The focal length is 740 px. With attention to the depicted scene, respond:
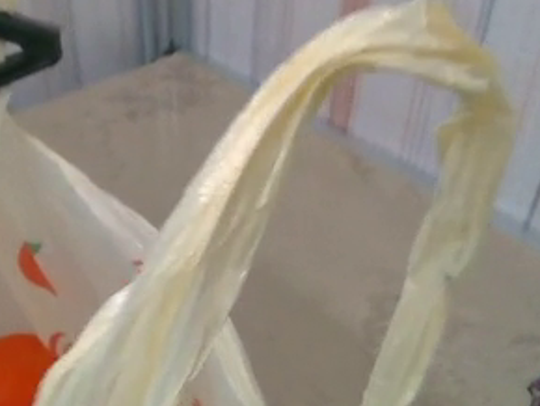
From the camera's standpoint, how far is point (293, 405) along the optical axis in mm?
513

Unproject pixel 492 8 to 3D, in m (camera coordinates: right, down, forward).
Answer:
(0.185, -0.165, 0.651)

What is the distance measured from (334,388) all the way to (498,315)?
0.498 ft

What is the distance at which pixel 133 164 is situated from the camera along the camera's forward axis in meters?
0.732

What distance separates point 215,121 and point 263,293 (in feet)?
0.876

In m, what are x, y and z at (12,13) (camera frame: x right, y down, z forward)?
(-0.107, -0.079, 0.293)

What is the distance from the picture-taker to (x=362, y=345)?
1.836 ft

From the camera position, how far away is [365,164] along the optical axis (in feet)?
2.467

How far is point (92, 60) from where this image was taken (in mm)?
934

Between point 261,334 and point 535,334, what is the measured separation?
0.663 ft

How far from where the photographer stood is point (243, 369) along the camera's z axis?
0.250 m

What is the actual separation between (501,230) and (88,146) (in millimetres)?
415

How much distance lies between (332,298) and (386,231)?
0.102 m

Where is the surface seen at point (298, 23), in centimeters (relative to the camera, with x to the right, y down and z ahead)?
(3.0, -19.9, 82.0)

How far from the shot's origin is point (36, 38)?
29.6 cm

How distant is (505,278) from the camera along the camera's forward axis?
62.9cm

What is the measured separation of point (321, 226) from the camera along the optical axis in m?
0.671
